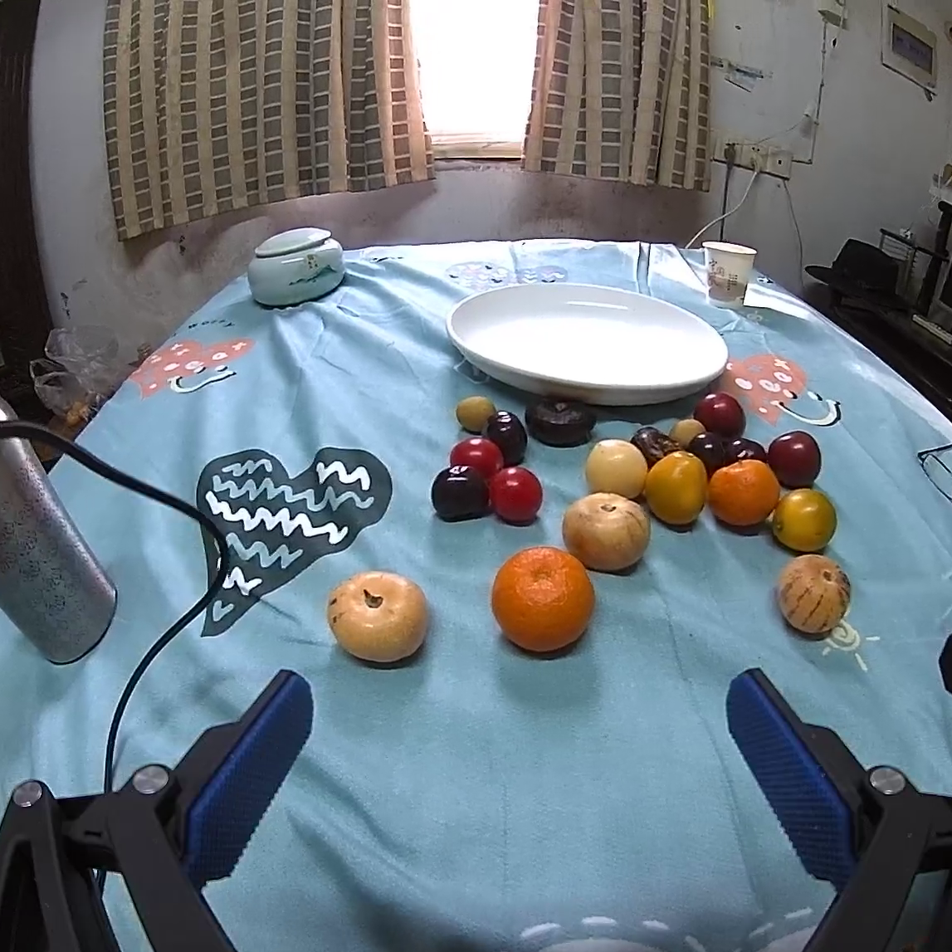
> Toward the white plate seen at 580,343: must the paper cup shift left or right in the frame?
left
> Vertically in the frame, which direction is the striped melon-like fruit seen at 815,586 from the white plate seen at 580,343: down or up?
down
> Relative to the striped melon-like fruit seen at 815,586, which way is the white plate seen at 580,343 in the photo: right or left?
left
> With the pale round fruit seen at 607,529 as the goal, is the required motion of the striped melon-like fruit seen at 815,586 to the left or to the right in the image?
left
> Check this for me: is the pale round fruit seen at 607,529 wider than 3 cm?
Yes.
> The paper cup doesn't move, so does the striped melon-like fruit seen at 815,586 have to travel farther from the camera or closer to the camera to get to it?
farther
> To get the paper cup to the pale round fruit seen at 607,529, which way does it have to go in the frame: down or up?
down
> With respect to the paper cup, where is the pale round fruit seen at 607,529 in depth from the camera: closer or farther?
closer
